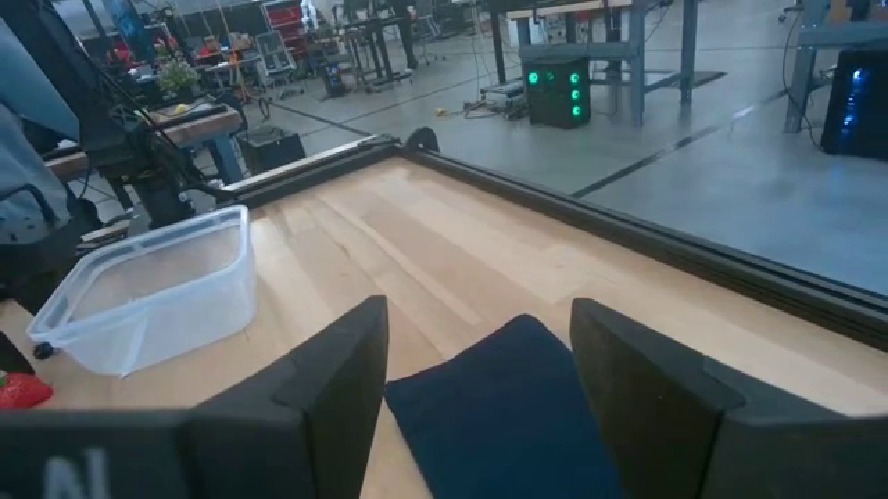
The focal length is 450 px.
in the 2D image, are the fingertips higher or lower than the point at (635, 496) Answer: In the 2D image, the fingertips appear higher than the point at (635, 496).
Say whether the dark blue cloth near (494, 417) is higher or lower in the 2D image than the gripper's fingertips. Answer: In the 2D image, the dark blue cloth near (494, 417) appears lower than the gripper's fingertips.
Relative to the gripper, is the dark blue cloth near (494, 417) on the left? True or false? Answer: False.
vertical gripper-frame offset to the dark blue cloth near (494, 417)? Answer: Shift 0.114 m down to line up.
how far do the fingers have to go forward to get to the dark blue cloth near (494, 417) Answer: Estimated 0.097 m.
